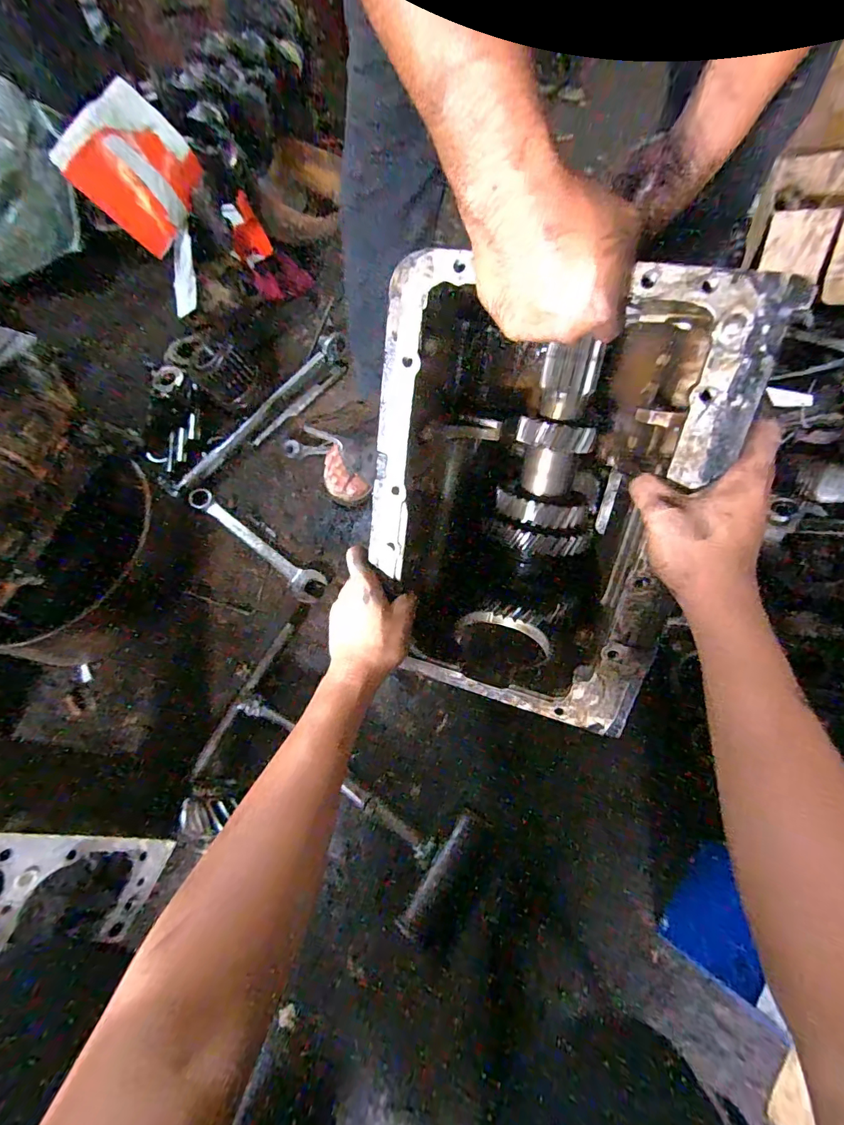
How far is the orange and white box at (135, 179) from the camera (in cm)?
72.5
